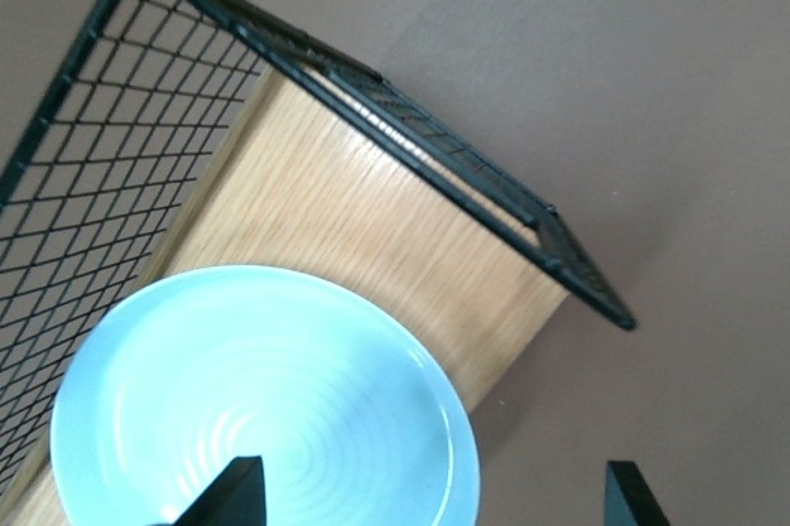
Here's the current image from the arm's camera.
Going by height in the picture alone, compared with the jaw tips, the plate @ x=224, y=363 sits higher.
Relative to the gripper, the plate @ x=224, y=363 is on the left.
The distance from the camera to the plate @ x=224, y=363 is 250 mm.
